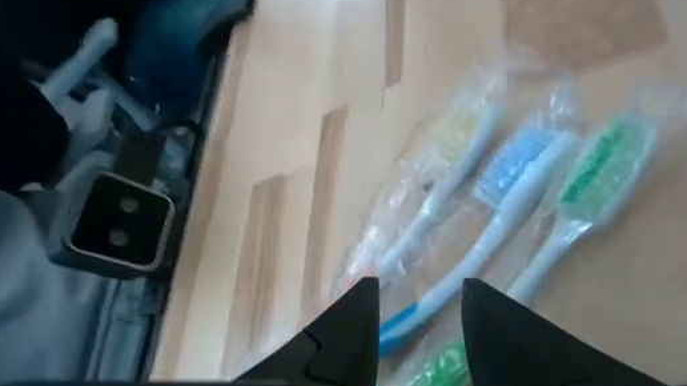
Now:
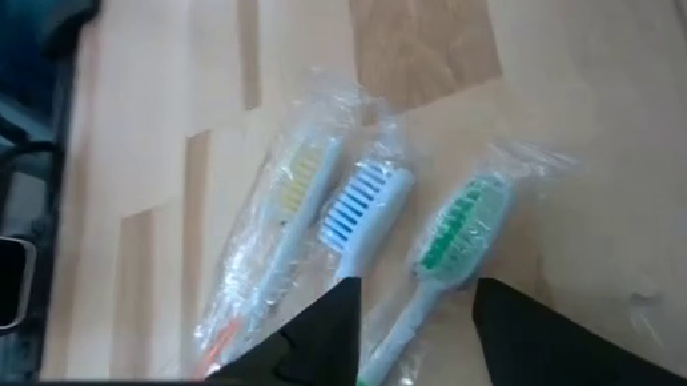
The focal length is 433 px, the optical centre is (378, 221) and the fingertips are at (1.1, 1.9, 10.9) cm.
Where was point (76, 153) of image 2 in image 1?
[215, 137]
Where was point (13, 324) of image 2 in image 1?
[151, 266]
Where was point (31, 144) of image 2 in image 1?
[184, 121]
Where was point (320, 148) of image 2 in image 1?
[477, 114]
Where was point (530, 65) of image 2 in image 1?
out of view
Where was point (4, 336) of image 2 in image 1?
[135, 280]
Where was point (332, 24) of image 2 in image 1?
[481, 11]
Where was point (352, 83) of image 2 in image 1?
[504, 58]
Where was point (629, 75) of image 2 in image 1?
out of view
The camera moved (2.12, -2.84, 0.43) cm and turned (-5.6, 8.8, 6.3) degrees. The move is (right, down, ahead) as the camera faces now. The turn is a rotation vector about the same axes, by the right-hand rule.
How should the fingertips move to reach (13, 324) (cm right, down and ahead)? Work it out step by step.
Match in image 1: (151, 266)
Lens distortion: small
Without the rotation = (151, 266) rotated by (5.6, -8.8, -6.3) degrees = (65, 257)
Disparity in y = 257 - 324 = -67 px
Pixels from centre = 257 - 221 = 36 px
Depth = (focal length · move down - pixels from centre · move ahead) / disparity = (433 · (-2.84) - 36 · 0.43) / (-67) = (-1229.72 - 15.48) / (-67) = -1245.2 / (-67) = 18.6 cm
Right of the camera = (x - centre x) · depth / focal length = (13 - 378) · 18.6 / 433 = -15.7 cm
Down from the camera = (y - centre y) · depth / focal length = (324 - 221) · 18.6 / 433 = 4.4 cm
From the fingertips = (right, down, depth) - fingertips = (-15.7, 4.4, 18.6) - (1.1, 1.9, 10.9) = (-16.8, 2.5, 7.7) cm
Between the fingers? no
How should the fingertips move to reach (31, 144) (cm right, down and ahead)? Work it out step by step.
Match in image 1: (184, 121)
Lens distortion: small
Without the rotation = (184, 121) rotated by (5.6, -8.8, -6.3) degrees = (77, 93)
Disparity in y = 93 - 144 = -51 px
Pixels from centre = 93 - 221 = -128 px
Depth = (focal length · move down - pixels from centre · move ahead) / disparity = (433 · (-2.84) - (-128) · 0.43) / (-51) = (-1229.72 - (-55.04)) / (-51) = -1174.68 / (-51) = 23.0 cm
Right of the camera ≈ -18.7 cm
Down from the camera ≈ -4.2 cm
From the fingertips = (right, down, depth) - fingertips = (-18.7, -4.2, 23.0) - (1.1, 1.9, 10.9) = (-19.8, -6.1, 12.1) cm
Between the fingers? no
